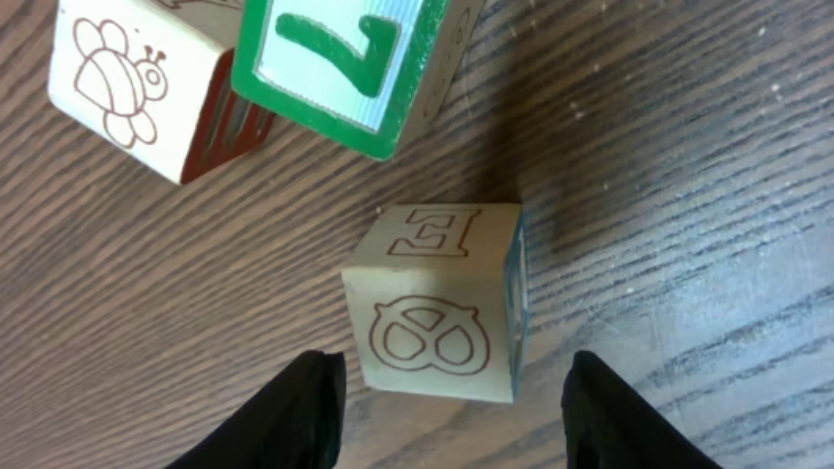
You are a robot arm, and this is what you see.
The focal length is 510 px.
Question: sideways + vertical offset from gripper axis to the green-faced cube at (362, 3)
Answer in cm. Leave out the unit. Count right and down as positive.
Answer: -1.0, -6.5

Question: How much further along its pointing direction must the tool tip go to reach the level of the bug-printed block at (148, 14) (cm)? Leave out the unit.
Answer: 1.7

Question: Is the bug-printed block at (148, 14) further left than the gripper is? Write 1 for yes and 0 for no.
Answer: 1

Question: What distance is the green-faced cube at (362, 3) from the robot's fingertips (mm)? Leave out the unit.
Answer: 66

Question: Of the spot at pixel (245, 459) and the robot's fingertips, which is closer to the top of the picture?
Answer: the robot's fingertips

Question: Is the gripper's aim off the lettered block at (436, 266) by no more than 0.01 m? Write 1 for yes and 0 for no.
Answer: 0

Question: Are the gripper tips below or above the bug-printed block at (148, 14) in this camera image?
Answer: below

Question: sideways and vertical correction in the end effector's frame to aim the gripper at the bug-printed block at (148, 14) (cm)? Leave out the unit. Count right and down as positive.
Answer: -4.6, -6.3

